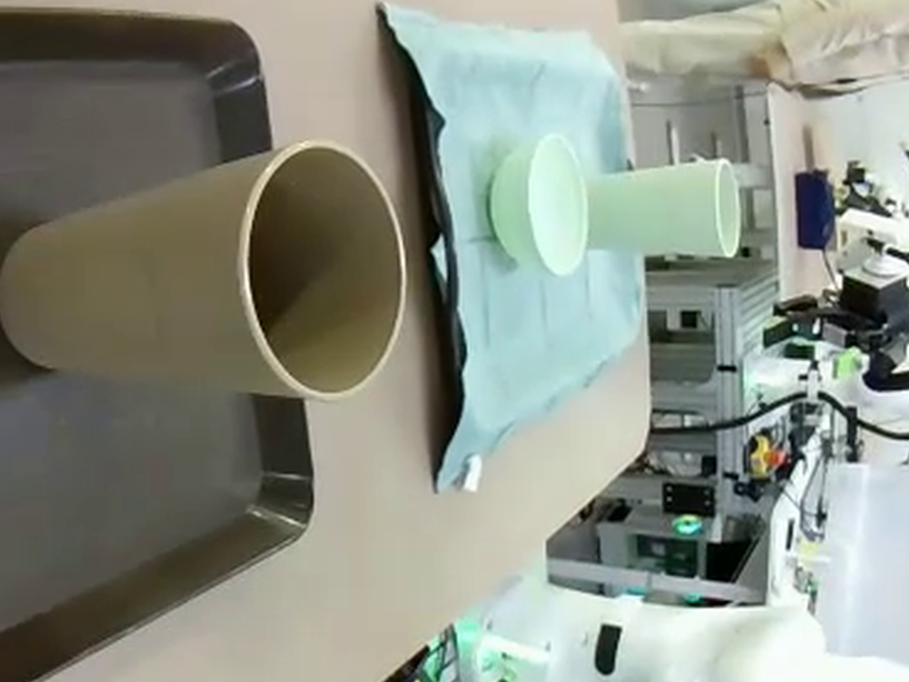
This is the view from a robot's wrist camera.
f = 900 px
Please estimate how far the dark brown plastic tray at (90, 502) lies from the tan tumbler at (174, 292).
0.192 metres
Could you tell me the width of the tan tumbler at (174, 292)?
0.076 metres
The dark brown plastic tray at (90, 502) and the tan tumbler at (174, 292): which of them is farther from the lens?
the dark brown plastic tray
